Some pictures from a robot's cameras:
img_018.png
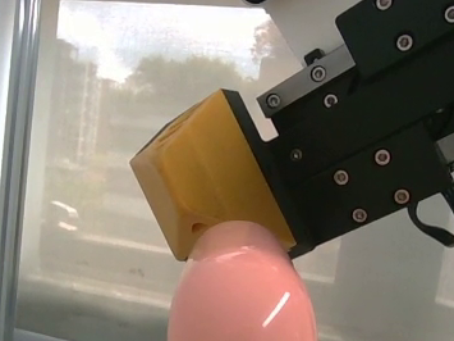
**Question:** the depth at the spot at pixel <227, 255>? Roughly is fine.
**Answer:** I'd estimate 7 centimetres.

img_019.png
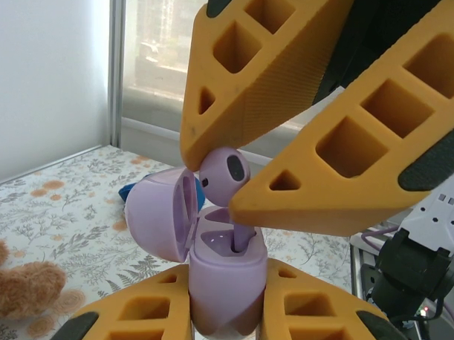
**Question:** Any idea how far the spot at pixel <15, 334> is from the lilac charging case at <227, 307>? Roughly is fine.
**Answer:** I get 39 centimetres.

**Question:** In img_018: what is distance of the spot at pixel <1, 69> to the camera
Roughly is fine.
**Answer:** About 85 centimetres.

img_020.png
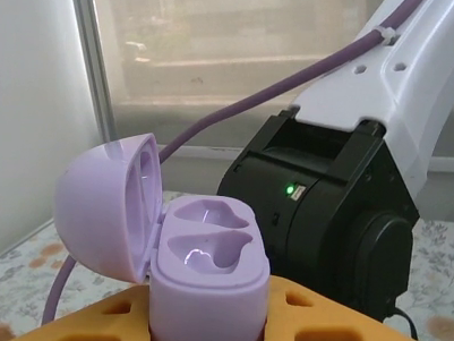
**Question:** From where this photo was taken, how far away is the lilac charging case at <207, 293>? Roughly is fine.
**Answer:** About 7 centimetres from the camera.

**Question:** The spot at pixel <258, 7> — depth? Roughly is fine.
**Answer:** It's about 84 centimetres away.

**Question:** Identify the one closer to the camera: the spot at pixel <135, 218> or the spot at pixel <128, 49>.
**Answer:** Looks like the spot at pixel <135, 218>.

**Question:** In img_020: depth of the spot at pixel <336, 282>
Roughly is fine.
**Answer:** It's about 18 centimetres away.

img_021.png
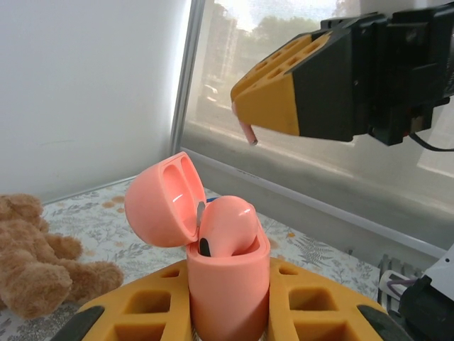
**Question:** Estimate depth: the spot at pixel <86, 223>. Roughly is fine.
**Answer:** Around 61 centimetres.

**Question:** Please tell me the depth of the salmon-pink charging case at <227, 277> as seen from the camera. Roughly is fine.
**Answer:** Around 6 centimetres.

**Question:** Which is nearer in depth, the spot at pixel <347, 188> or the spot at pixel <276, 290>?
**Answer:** The nearer one is the spot at pixel <276, 290>.

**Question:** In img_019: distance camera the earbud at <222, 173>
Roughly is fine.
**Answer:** That's 7 centimetres.

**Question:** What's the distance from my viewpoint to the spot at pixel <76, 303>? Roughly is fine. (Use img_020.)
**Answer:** Approximately 63 centimetres.

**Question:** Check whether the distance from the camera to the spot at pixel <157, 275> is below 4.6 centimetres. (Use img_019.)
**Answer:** No

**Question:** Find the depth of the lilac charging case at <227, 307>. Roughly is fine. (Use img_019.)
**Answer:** Around 7 centimetres.

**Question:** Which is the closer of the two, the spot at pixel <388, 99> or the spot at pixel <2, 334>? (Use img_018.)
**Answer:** Closer: the spot at pixel <388, 99>

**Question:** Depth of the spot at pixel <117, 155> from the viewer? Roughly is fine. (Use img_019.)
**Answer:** Approximately 83 centimetres.

